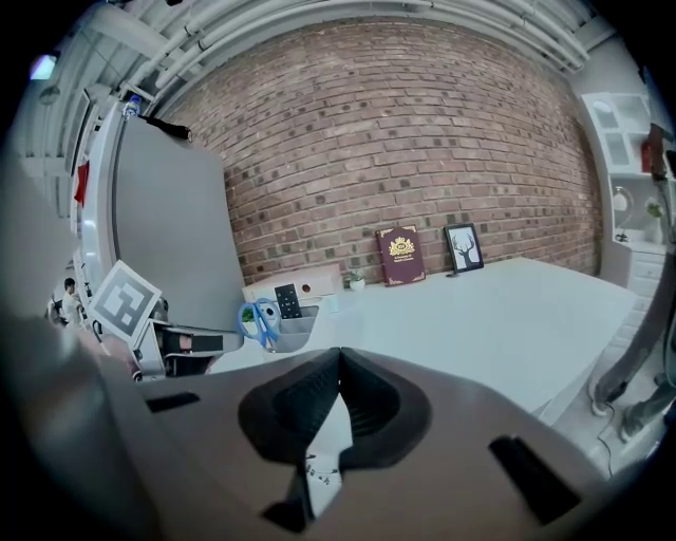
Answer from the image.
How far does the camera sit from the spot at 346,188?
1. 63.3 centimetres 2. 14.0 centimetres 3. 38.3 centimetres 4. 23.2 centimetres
1
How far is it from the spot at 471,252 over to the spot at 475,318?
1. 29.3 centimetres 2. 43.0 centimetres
2
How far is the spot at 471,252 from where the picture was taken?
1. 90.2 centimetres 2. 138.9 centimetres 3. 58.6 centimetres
3
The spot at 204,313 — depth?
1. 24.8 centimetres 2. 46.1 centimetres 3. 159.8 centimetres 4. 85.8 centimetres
2
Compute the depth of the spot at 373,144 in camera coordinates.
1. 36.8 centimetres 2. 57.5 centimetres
2
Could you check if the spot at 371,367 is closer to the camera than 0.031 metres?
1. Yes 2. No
2
